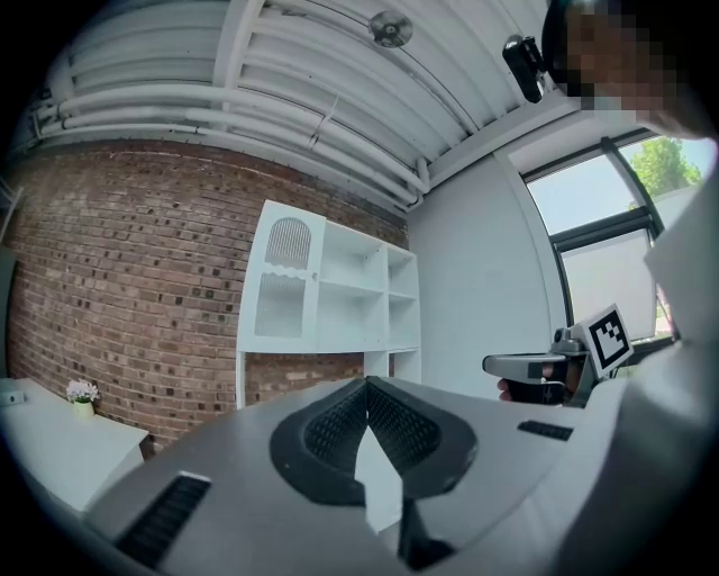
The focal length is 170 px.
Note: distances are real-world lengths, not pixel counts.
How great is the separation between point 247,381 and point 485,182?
209.0 cm

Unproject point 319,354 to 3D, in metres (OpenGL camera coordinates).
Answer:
(-0.249, -0.404, -0.975)

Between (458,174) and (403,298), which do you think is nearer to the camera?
(403,298)

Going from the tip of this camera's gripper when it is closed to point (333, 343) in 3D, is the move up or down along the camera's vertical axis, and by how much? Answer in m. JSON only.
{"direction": "down", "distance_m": 0.271}

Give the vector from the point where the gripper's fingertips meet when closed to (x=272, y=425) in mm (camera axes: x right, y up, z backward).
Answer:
(-46, -5, 54)

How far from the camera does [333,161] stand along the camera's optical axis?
1114 mm

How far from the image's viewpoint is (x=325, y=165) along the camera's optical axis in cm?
109.7

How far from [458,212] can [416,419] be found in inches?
62.03

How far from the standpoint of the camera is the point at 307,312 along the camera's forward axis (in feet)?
2.21

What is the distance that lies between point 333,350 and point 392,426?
0.69 meters

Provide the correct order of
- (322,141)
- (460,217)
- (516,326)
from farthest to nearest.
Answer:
(460,217), (322,141), (516,326)

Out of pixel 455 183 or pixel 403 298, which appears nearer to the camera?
pixel 403 298

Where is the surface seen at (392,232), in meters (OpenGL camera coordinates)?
(0.310, 0.545, -1.587)

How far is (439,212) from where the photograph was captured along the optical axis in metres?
1.40

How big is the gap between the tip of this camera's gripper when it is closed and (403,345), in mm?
932

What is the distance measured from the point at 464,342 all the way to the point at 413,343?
0.40 m

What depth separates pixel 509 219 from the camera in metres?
0.90

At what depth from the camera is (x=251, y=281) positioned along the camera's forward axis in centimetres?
57.7

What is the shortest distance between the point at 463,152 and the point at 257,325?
187.8cm

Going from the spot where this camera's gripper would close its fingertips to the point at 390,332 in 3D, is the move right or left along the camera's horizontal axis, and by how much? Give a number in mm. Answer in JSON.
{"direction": "right", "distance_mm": 201}

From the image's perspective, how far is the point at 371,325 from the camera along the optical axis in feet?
3.29

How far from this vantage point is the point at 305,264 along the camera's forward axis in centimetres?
71.2

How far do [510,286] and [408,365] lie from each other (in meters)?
0.85

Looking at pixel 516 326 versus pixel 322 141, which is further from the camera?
pixel 322 141

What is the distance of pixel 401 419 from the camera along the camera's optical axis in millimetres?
75

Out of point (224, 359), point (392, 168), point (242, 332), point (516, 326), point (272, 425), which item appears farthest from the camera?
point (392, 168)

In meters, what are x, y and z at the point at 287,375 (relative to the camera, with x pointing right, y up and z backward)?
(-0.411, -0.485, -0.845)
